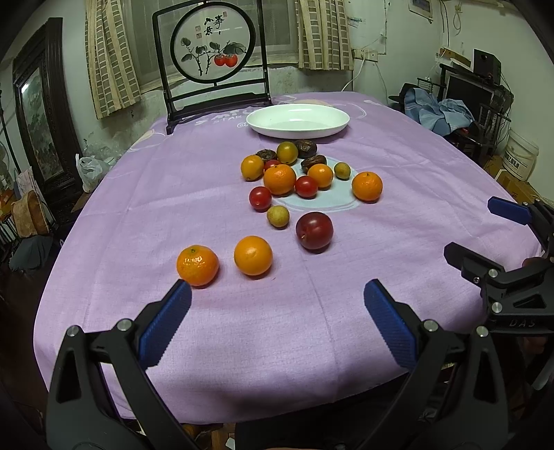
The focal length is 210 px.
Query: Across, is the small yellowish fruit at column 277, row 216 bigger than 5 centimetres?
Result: no
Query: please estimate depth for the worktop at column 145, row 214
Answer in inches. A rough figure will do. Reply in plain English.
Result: The worktop at column 145, row 214 lies at roughly 11 inches from the camera.
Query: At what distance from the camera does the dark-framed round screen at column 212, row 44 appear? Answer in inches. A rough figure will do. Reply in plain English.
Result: From where the picture was taken, the dark-framed round screen at column 212, row 44 is about 18 inches away.
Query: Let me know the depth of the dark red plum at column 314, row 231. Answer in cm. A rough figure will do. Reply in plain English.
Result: The dark red plum at column 314, row 231 sits 20 centimetres from the camera.
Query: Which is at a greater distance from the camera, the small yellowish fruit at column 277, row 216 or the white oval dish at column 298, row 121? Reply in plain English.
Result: Of the two, the small yellowish fruit at column 277, row 216 and the white oval dish at column 298, row 121, the farther is the white oval dish.
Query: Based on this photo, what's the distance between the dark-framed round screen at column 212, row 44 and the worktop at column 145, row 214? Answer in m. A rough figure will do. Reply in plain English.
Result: Going straight from the dark-framed round screen at column 212, row 44 to the worktop at column 145, row 214 covers 0.56 metres.
